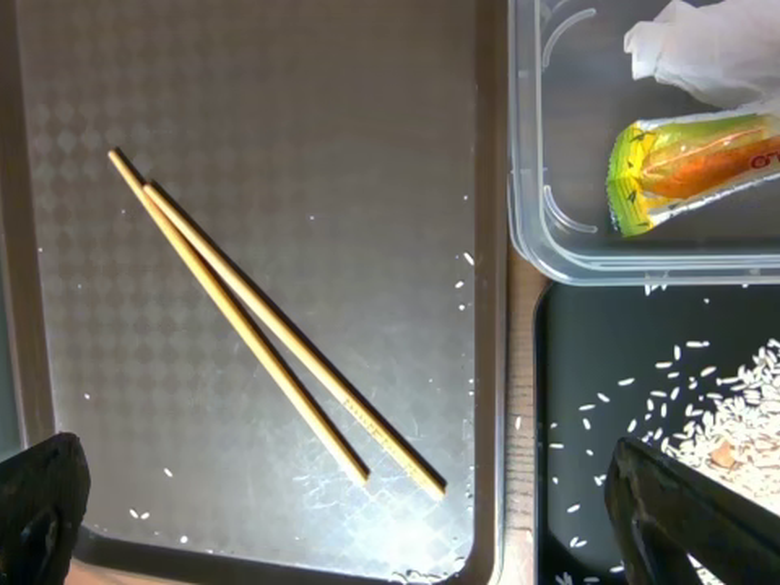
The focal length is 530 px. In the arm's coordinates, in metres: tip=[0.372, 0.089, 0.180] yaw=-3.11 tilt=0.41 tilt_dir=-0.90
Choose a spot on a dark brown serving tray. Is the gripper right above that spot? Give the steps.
Dark brown serving tray: pixel (296, 108)
Spot straight below the gripper: (432, 322)
Error right in the picture: about -0.073 m
Error up in the picture: about 0.113 m
Picture right, in the arm's axes = (cos(yaw), sin(yaw)) = (cos(-3.11), sin(-3.11)) = (-1.000, -0.032)
Picture up, in the arm's axes = (-sin(yaw), cos(yaw)) = (0.032, -1.000)
Move = error right * picture right + error up * picture up = -0.073 * (-1.000, -0.032) + 0.113 * (0.032, -1.000) = (0.077, -0.111) m
Goal = tip + move = (0.372, 0.089) + (0.077, -0.111) = (0.449, -0.022) m
Length of the move = sqrt(0.077^2 + (-0.111)^2) = 0.135 m
Lined up (within 0.02 m)? 0.135 >= 0.02, so no
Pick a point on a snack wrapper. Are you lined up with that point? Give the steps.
Snack wrapper: pixel (689, 160)
Spot straight below the gripper: (432, 322)
Error right in the picture: about 0.108 m
Error up in the picture: about 0.078 m
Picture right, in the arm's axes = (cos(yaw), sin(yaw)) = (cos(-3.11), sin(-3.11)) = (-1.000, -0.032)
Picture up, in the arm's axes = (-sin(yaw), cos(yaw)) = (0.032, -1.000)
Move = error right * picture right + error up * picture up = 0.108 * (-1.000, -0.032) + 0.078 * (0.032, -1.000) = (-0.106, -0.081) m
Goal = tip + move = (0.372, 0.089) + (-0.106, -0.081) = (0.266, 0.008) m
Length of the move = sqrt((-0.106)^2 + (-0.081)^2) = 0.133 m
Lined up (within 0.02 m)? 0.133 >= 0.02, so no
